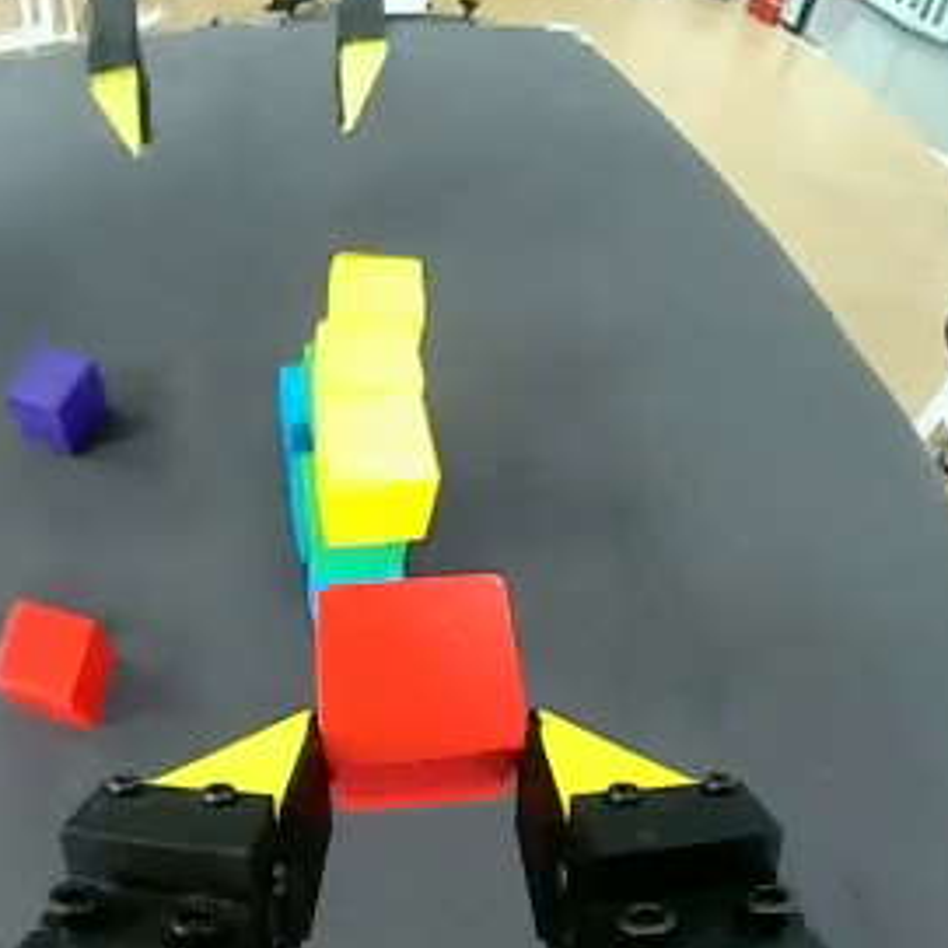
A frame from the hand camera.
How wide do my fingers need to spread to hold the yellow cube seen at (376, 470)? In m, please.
about 0.032 m
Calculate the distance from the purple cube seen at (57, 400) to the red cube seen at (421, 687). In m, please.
about 0.231 m
